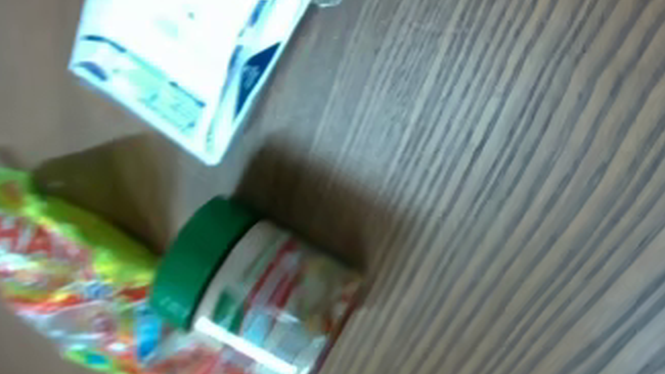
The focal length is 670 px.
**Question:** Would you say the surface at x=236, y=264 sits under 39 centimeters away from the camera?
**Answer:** yes

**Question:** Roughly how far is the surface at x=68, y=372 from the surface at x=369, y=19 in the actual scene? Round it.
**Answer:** 44 centimeters

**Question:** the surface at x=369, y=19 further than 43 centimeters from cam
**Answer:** no

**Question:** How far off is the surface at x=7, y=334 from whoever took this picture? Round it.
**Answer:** Its depth is about 57 centimeters.

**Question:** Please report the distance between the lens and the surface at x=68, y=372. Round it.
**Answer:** 56 centimeters or so.

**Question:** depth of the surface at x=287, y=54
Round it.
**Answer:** It's 28 centimeters away.

